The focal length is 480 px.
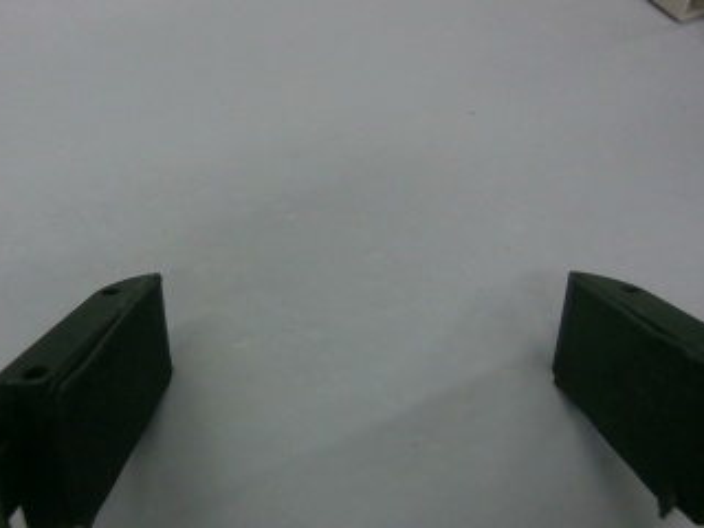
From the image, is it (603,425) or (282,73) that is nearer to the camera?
(603,425)

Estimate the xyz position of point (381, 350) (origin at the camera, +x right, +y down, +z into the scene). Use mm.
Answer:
(6, 19, 107)

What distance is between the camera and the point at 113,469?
0.224ft

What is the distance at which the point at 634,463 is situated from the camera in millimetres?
76

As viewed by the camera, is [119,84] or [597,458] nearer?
[597,458]

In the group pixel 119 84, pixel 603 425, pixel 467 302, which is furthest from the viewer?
pixel 119 84

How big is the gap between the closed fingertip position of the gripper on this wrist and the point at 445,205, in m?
0.034

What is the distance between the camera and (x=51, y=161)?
0.126m

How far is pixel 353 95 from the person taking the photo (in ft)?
0.476

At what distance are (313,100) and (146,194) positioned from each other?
2.23 inches

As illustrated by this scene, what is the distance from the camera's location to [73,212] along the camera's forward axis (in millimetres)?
119

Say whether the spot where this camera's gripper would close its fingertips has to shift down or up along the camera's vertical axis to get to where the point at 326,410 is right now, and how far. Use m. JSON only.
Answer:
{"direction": "down", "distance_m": 0.023}

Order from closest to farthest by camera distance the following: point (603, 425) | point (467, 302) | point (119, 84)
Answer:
point (603, 425) < point (467, 302) < point (119, 84)

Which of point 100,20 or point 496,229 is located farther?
point 100,20

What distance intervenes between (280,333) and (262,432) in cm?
2.2

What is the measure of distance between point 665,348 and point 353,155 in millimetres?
88

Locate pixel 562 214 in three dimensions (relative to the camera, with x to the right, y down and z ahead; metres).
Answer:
(0.054, -0.013, 0.127)

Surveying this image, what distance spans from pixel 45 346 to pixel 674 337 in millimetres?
87

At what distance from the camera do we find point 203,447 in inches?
3.71

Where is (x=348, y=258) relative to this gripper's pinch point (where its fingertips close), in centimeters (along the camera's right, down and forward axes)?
(-0.4, -0.9, 0.3)

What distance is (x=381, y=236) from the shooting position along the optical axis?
0.121 meters

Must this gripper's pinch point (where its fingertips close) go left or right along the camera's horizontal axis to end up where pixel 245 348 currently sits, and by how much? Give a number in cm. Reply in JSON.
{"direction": "left", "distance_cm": 2.7}

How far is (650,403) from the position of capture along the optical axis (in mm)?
73

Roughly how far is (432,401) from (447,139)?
0.075 metres

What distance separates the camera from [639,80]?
155mm

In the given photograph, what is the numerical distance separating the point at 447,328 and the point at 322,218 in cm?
4.1

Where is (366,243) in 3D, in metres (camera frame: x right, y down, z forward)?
(0.003, -0.005, 0.119)
